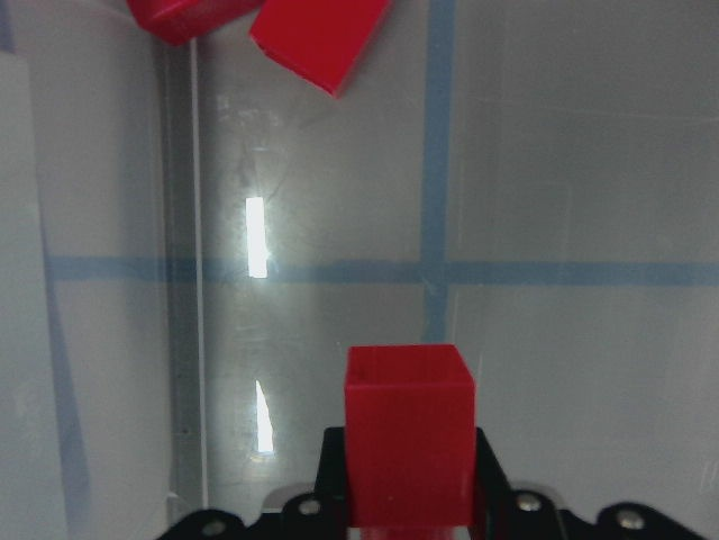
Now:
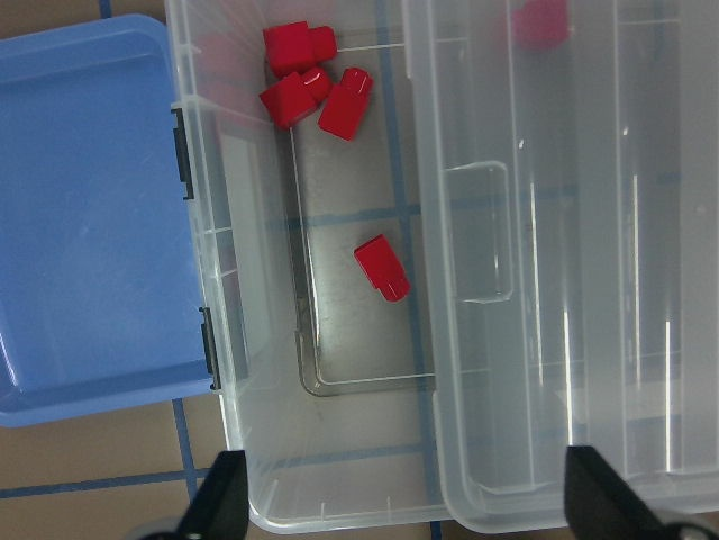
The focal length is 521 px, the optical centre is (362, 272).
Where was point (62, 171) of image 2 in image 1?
out of view
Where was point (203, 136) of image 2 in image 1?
out of view
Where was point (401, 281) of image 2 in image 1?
hidden
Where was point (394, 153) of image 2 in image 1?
[437, 141]
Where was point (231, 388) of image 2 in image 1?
out of view
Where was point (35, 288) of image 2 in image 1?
out of view
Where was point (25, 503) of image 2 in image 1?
out of view
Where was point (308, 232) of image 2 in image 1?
[212, 295]
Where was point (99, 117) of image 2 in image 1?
out of view
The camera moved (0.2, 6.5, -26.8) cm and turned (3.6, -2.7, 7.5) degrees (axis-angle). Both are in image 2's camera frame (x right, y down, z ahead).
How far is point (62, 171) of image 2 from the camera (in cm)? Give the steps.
Same point in image 1: out of view, so can't triangulate
Depth by eye ≈ 46.8 cm
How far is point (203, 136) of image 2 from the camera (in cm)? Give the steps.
Same point in image 1: out of view, so can't triangulate
Depth by eye ≈ 30.0 cm
